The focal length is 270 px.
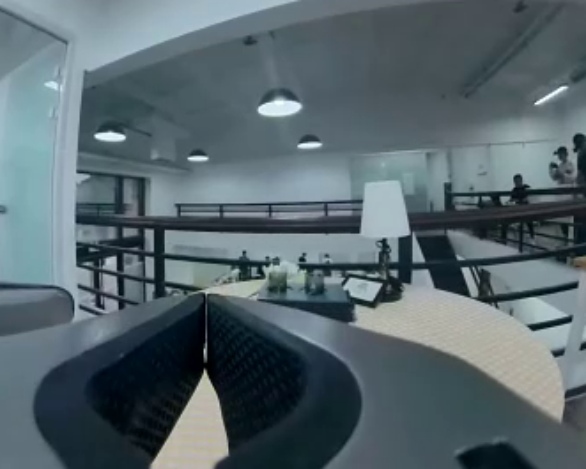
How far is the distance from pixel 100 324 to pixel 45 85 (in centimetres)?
219.3

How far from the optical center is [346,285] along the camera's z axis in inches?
37.16

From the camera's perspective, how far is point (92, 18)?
4.043 feet

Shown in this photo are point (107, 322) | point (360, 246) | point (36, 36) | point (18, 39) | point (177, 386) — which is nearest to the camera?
point (107, 322)

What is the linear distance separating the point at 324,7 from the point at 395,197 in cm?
114.1

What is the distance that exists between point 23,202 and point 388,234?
2.20 m

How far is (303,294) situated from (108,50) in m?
2.04

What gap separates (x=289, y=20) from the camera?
1.24 m

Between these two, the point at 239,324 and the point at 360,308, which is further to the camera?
the point at 360,308

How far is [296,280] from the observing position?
36.97 inches

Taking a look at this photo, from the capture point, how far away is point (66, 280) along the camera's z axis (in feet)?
4.68

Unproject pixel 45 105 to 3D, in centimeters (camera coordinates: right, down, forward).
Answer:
(-169.4, -83.9, 116.8)

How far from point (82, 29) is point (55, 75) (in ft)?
1.50

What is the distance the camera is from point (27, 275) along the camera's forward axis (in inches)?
52.75

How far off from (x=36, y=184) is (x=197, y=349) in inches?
81.88

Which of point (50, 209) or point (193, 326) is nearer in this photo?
point (193, 326)

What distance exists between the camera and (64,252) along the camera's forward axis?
139.3 cm

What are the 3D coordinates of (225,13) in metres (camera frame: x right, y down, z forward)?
(-0.312, -1.252, 1.155)

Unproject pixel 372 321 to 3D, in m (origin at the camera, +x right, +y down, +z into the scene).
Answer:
(0.215, 0.232, 0.749)

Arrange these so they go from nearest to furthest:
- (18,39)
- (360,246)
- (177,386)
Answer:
(177,386) → (18,39) → (360,246)

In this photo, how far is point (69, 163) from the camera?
1.34m

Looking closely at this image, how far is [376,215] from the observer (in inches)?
33.87

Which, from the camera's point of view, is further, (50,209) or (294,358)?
(50,209)
